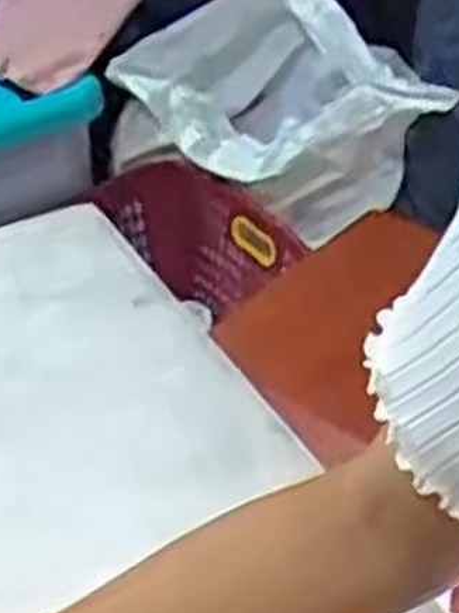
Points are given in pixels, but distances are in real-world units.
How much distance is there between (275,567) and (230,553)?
1.7 centimetres

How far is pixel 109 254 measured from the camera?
2.344ft

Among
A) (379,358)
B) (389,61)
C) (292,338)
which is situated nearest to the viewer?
(379,358)

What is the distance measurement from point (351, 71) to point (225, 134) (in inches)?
8.11

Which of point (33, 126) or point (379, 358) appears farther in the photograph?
point (33, 126)

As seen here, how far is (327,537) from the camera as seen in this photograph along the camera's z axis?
0.39 meters

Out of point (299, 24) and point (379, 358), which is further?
point (299, 24)

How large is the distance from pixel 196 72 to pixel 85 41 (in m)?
0.17

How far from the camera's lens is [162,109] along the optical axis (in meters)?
1.69

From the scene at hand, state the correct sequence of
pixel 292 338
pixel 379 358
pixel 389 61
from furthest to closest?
pixel 389 61 → pixel 292 338 → pixel 379 358

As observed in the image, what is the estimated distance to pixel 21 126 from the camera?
1592 millimetres

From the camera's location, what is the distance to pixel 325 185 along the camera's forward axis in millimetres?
1691

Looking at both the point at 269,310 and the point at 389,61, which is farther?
the point at 389,61

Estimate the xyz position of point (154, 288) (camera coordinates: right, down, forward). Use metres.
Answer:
(-0.045, -0.010, 0.690)

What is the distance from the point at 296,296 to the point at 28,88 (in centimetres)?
76.5

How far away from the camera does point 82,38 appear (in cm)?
172.9

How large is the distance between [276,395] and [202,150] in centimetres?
81.6

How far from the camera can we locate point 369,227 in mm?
1150

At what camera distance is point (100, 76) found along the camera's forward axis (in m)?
1.69

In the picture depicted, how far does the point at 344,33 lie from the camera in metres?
1.61

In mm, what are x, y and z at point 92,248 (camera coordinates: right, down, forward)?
(-85, -35, 718)

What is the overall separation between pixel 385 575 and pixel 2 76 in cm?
138.9

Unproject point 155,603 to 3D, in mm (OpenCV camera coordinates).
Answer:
(-26, 105, 392)
